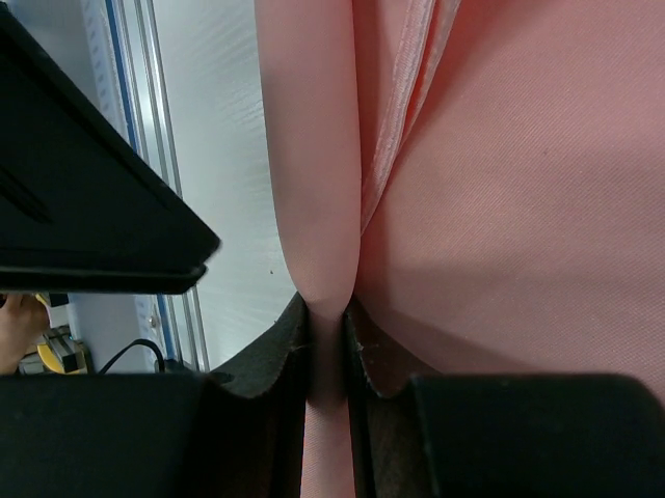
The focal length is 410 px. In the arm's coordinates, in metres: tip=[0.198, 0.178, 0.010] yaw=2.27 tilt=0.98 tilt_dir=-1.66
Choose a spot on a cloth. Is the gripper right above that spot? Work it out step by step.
Cloth: at (479, 135)
Where the gripper would land: (341, 300)
Offset right in the image: about 0.051 m
Offset up in the image: about 0.059 m
Image right, in the arm's axes = (cos(yaw), sin(yaw)) = (cos(2.27), sin(2.27)) = (-0.644, 0.765)
Image up, in the arm's axes = (-sin(yaw), cos(yaw)) = (-0.765, -0.644)
Move = offset right * image right + offset up * image up = 0.051 * (-0.644, 0.765) + 0.059 * (-0.765, -0.644) = (-0.078, 0.001) m
Goal = tip + move = (0.198, 0.178) + (-0.078, 0.001) = (0.120, 0.179) m
Distance to move = sqrt((-0.078)^2 + 0.001^2) = 0.078 m
Lined up (within 0.02 m)? 0.078 >= 0.02, so no
